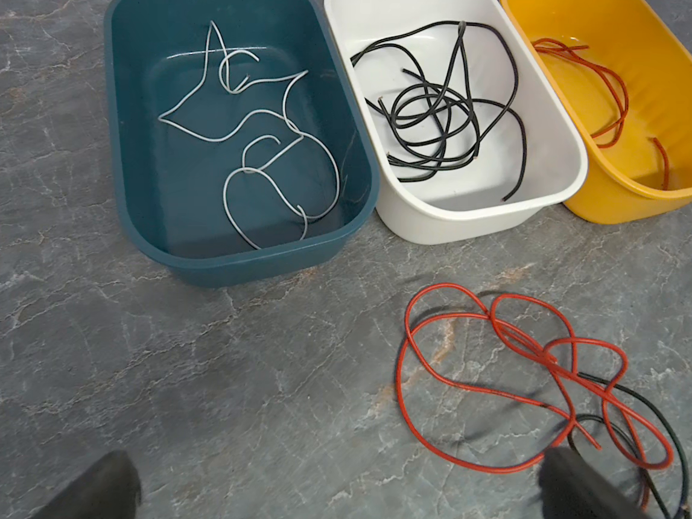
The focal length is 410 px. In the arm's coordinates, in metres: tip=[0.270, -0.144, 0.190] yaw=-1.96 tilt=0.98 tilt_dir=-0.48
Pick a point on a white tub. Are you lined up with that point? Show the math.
White tub: at (433, 214)
Going straight down, the gripper lands at: (287, 485)
Gap right in the picture ≈ 0.085 m
Gap up in the picture ≈ 0.144 m
Picture right, in the arm's axes = (cos(yaw), sin(yaw)) = (cos(-1.96), sin(-1.96)) = (-0.379, -0.925)
Picture up, in the arm's axes = (-sin(yaw), cos(yaw)) = (0.925, -0.379)
Move = gap right * picture right + gap up * picture up = 0.085 * (-0.379, -0.925) + 0.144 * (0.925, -0.379) = (0.101, -0.133) m
New position = tip + move = (0.270, -0.144) + (0.101, -0.133) = (0.371, -0.277) m
Distance to move = sqrt(0.101^2 + (-0.133)^2) = 0.167 m
Lined up (within 0.02 m)? 0.167 >= 0.02, so no
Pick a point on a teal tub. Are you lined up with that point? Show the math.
Teal tub: at (233, 264)
Going straight down, the gripper lands at: (287, 485)
Gap right in the picture ≈ -0.039 m
Gap up in the picture ≈ 0.103 m
Picture right, in the arm's axes = (cos(yaw), sin(yaw)) = (cos(-1.96), sin(-1.96)) = (-0.379, -0.925)
Picture up, in the arm's axes = (-sin(yaw), cos(yaw)) = (0.925, -0.379)
Move = gap right * picture right + gap up * picture up = -0.039 * (-0.379, -0.925) + 0.103 * (0.925, -0.379) = (0.110, -0.003) m
New position = tip + move = (0.270, -0.144) + (0.110, -0.003) = (0.380, -0.147) m
Distance to move = sqrt(0.110^2 + (-0.003)^2) = 0.110 m
Lined up (within 0.02 m)? 0.110 >= 0.02, so no
